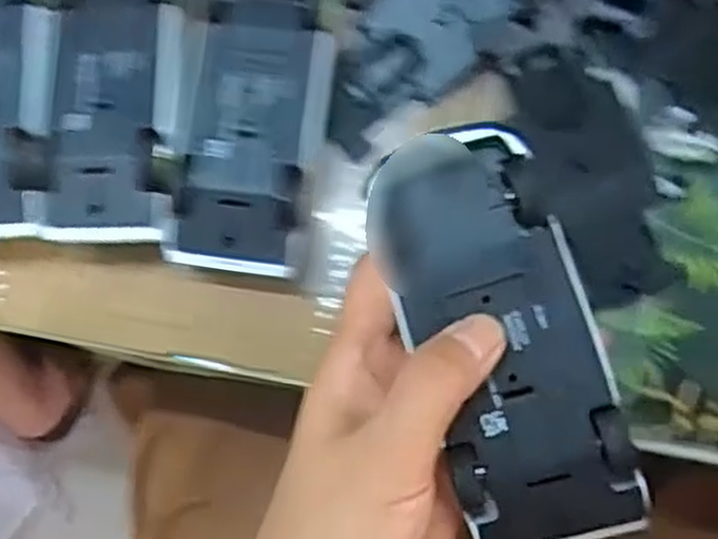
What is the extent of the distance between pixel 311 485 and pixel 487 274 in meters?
0.081

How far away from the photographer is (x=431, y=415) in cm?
23.7

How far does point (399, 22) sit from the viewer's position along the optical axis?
1.133 feet

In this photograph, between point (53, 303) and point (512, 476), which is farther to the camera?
point (53, 303)

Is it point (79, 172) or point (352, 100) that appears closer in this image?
point (79, 172)

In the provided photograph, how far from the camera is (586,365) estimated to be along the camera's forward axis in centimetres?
25.4

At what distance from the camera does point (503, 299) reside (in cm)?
25.6

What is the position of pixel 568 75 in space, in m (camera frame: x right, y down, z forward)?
(0.082, -0.077, 0.349)

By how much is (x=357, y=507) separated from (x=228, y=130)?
0.514 feet

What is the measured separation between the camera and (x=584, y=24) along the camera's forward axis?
0.343m

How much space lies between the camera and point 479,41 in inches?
13.58

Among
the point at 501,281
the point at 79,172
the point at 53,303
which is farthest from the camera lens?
the point at 53,303

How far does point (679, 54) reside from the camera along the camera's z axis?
1.142 feet

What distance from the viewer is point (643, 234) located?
1.120ft

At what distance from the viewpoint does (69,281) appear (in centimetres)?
34.3

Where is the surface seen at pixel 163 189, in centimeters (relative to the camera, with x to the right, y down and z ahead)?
(-7.5, -3.1, 31.5)

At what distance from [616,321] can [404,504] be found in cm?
14.6

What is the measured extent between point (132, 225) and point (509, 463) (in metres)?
0.165

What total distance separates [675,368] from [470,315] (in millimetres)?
122

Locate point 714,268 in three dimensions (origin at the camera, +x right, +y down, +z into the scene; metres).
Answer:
(0.133, 0.000, 0.339)

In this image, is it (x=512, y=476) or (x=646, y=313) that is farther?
(x=646, y=313)

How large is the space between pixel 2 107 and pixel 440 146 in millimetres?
181

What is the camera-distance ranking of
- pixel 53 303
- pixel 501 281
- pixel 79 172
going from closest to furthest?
pixel 501 281 → pixel 79 172 → pixel 53 303
